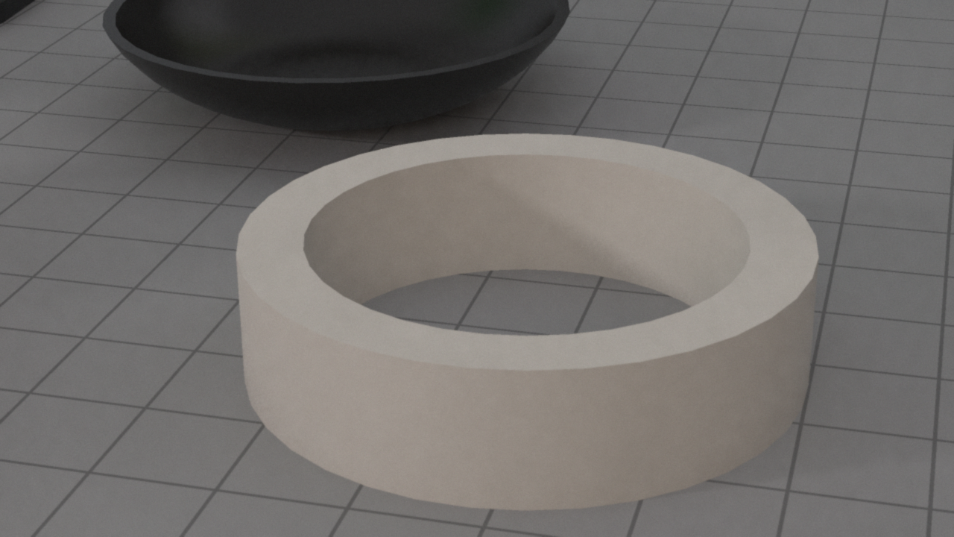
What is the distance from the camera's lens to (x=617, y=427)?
0.890 feet

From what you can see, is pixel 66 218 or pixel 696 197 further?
pixel 66 218

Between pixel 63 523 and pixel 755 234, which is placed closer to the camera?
pixel 63 523

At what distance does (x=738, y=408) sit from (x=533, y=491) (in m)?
0.035

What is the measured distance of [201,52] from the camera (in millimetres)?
458

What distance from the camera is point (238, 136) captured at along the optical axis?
1.385ft

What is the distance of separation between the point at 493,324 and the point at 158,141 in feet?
0.403

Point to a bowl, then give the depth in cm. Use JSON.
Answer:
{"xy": [332, 54], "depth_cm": 46.5}

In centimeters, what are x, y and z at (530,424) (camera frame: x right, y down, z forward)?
(0.8, 2.3, 26.9)

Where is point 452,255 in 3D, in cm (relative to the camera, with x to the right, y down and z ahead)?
(-0.5, -0.3, 35.1)

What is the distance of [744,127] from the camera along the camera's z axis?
16.76 inches

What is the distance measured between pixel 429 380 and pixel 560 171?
0.087m

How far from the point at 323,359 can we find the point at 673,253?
8.8 cm

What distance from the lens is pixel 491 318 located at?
33.5cm

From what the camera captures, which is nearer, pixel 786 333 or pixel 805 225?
pixel 786 333

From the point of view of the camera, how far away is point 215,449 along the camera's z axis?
293mm

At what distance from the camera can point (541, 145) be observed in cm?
34.9

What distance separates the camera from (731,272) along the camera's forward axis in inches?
12.71
